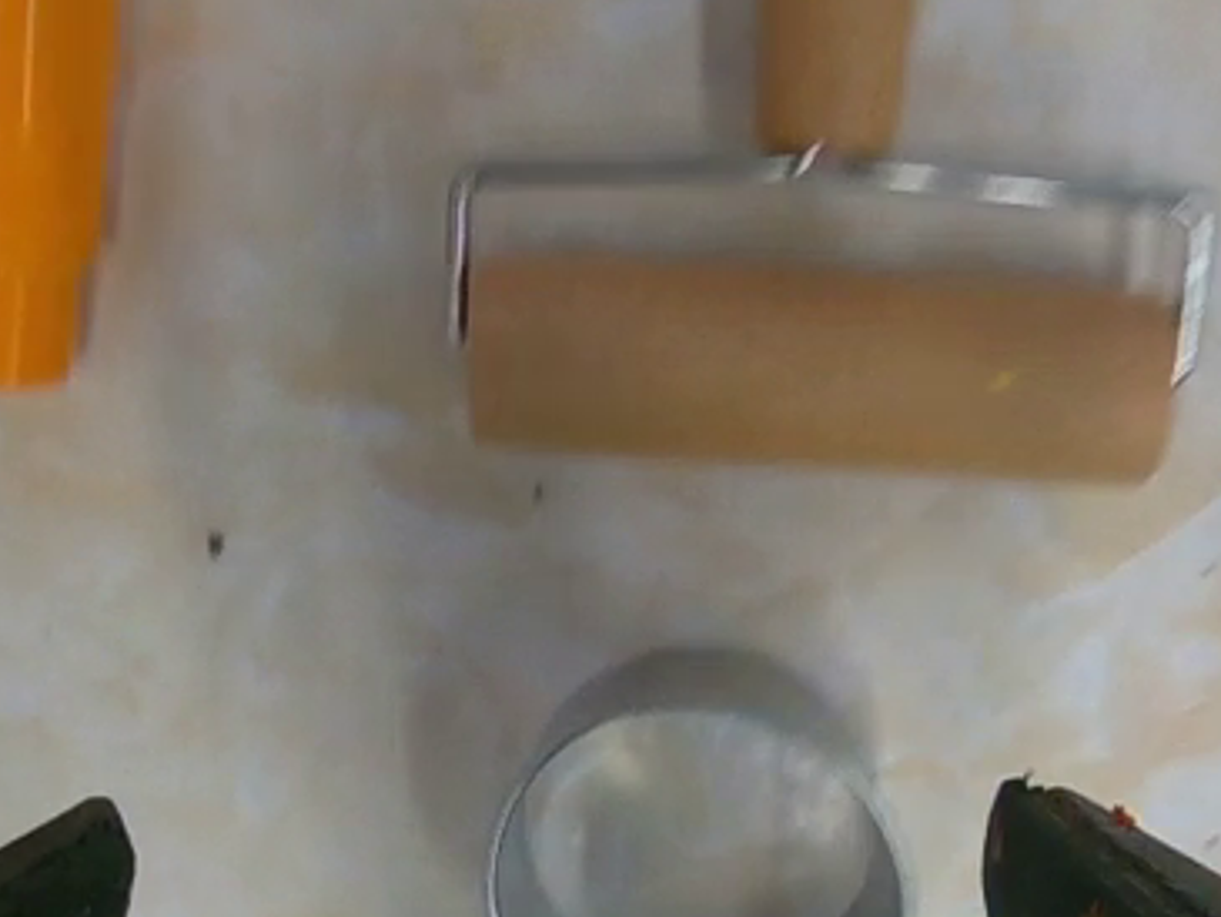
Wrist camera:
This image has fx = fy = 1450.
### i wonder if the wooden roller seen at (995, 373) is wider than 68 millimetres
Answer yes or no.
no

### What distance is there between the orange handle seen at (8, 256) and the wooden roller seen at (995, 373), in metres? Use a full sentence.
The estimated distance from the wooden roller seen at (995, 373) to the orange handle seen at (8, 256) is 0.154 metres.

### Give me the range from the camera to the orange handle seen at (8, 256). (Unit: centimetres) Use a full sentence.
The orange handle seen at (8, 256) lies at roughly 22.7 centimetres from the camera.

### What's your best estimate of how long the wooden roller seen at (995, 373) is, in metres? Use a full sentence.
At full length, the wooden roller seen at (995, 373) measures close to 0.104 metres.

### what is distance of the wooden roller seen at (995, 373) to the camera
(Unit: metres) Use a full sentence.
The camera is separated from the wooden roller seen at (995, 373) by 0.213 metres.

